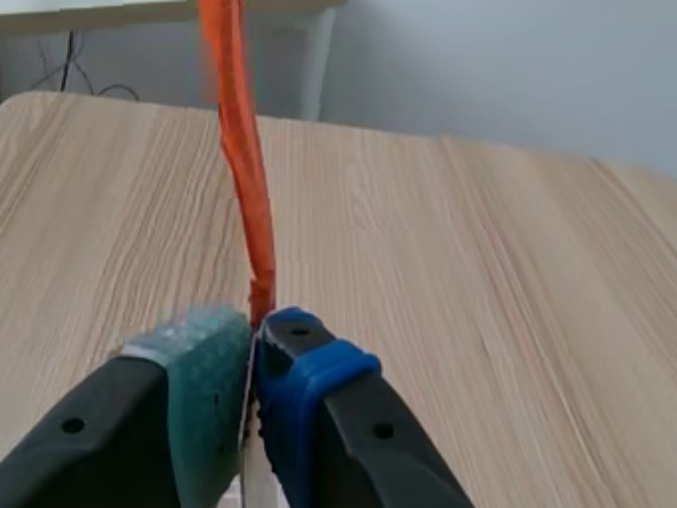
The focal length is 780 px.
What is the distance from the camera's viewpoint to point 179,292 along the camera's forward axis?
44.8 centimetres

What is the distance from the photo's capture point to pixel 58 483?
2.93 inches

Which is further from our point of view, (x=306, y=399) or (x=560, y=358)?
(x=560, y=358)

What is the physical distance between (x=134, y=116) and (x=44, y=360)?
322 mm

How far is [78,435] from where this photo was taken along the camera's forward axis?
3.26 inches

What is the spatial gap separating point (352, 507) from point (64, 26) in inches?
35.23

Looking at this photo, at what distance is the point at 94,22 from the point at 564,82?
0.571 meters

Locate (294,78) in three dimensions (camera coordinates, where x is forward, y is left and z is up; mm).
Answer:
(1257, 70, 276)

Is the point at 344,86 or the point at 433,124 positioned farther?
the point at 344,86

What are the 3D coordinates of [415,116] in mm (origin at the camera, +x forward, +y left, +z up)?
(1172, -114, 202)

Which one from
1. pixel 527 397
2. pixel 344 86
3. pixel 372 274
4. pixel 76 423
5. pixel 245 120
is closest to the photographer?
pixel 76 423

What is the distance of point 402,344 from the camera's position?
1.439 feet

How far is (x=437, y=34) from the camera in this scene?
1.108 m

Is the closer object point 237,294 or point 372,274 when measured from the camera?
point 237,294

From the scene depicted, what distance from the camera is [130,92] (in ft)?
4.596

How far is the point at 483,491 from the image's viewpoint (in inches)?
13.70

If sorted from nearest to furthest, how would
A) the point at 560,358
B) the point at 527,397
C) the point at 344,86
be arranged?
1. the point at 527,397
2. the point at 560,358
3. the point at 344,86

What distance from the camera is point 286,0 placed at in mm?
1109

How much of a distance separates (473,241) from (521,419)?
0.613 feet

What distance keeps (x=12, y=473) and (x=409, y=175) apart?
0.578m

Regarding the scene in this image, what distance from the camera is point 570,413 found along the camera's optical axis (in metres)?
0.406

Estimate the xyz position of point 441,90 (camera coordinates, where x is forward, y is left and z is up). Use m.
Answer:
(1.128, -0.146, 0.231)

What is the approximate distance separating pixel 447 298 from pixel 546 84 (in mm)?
613
